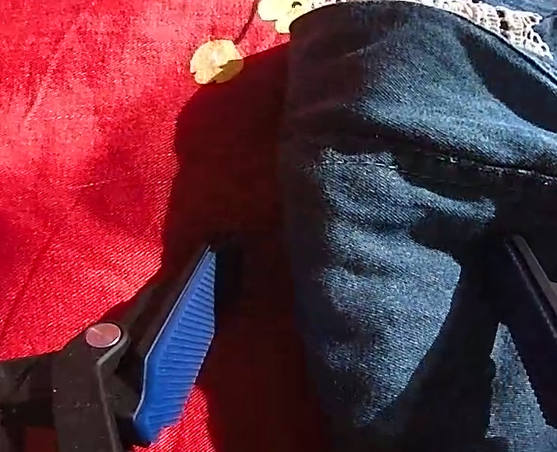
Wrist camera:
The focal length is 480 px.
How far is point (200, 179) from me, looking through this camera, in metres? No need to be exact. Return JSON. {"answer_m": 0.12}
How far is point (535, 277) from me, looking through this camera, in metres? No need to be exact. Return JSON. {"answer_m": 0.09}
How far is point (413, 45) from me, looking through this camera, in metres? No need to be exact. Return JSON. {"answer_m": 0.10}
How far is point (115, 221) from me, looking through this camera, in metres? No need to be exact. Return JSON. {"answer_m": 0.12}
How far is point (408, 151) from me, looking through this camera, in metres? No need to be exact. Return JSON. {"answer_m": 0.10}
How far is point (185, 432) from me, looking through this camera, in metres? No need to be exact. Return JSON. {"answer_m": 0.11}
